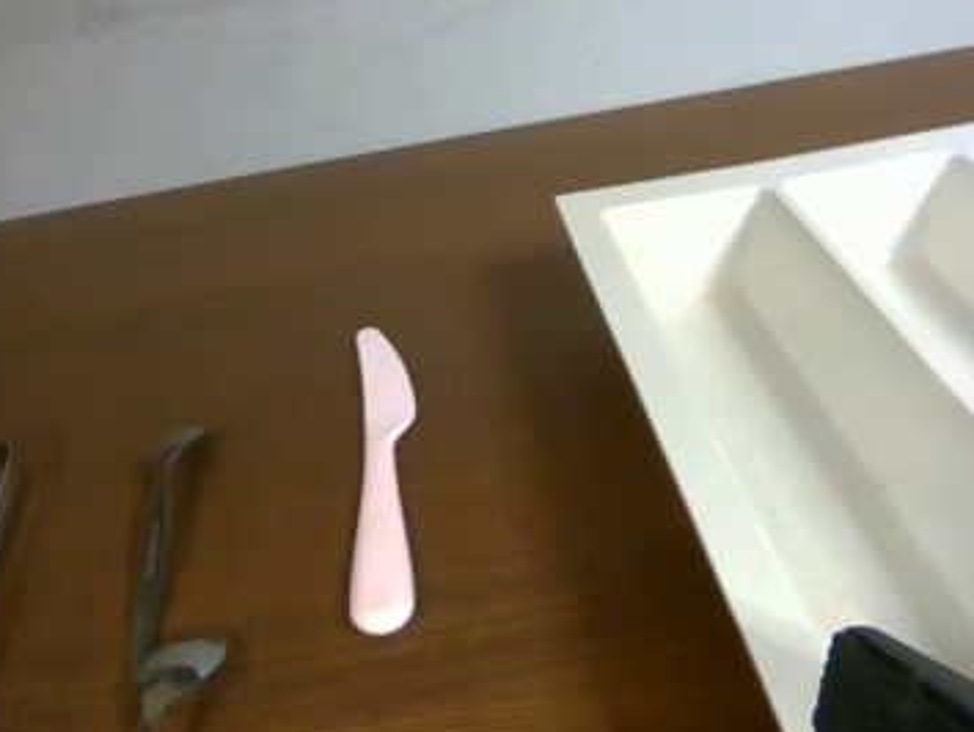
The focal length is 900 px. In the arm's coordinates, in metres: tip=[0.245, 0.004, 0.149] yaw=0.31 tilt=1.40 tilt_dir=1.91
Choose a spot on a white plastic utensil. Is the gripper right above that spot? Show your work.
White plastic utensil: pixel (381, 606)
Going straight down, the gripper lands: below the picture
Gap right in the picture ~ -0.034 m
Gap up in the picture ~ 0.138 m
Picture right, in the arm's axes = (cos(yaw), sin(yaw)) = (cos(0.31), sin(0.31)) = (0.952, 0.305)
Picture up, in the arm's axes = (-sin(yaw), cos(yaw)) = (-0.305, 0.952)
Move = gap right * picture right + gap up * picture up = -0.034 * (0.952, 0.305) + 0.138 * (-0.305, 0.952) = (-0.074, 0.121) m
Target = tip + move = (0.245, 0.004) + (-0.074, 0.121) = (0.171, 0.125) m
Distance to move = sqrt((-0.074)**2 + 0.121**2) = 0.142 m
Lined up (within 0.02 m)? 0.142 >= 0.02, so no
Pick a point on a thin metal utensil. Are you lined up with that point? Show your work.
Thin metal utensil: pixel (160, 504)
Going straight down, the gripper lands: below the picture
Gap right in the picture ~ -0.125 m
Gap up in the picture ~ 0.199 m
Picture right, in the arm's axes = (cos(yaw), sin(yaw)) = (cos(0.31), sin(0.31)) = (0.952, 0.305)
Picture up, in the arm's axes = (-sin(yaw), cos(yaw)) = (-0.305, 0.952)
Move = gap right * picture right + gap up * picture up = -0.125 * (0.952, 0.305) + 0.199 * (-0.305, 0.952) = (-0.180, 0.151) m
Target = tip + move = (0.245, 0.004) + (-0.180, 0.151) = (0.065, 0.155) m
Distance to move = sqrt((-0.180)**2 + 0.151**2) = 0.235 m
Lined up (within 0.02 m)? 0.235 >= 0.02, so no
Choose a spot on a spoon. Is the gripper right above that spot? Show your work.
Spoon: pixel (177, 667)
Going straight down, the gripper lands: below the picture
Gap right in the picture ~ -0.100 m
Gap up in the picture ~ 0.120 m
Picture right, in the arm's axes = (cos(yaw), sin(yaw)) = (cos(0.31), sin(0.31)) = (0.952, 0.305)
Picture up, in the arm's axes = (-sin(yaw), cos(yaw)) = (-0.305, 0.952)
Move = gap right * picture right + gap up * picture up = -0.100 * (0.952, 0.305) + 0.120 * (-0.305, 0.952) = (-0.132, 0.084) m
Target = tip + move = (0.245, 0.004) + (-0.132, 0.084) = (0.113, 0.088) m
Distance to move = sqrt((-0.132)**2 + 0.084**2) = 0.156 m
Lined up (within 0.02 m)? 0.156 >= 0.02, so no
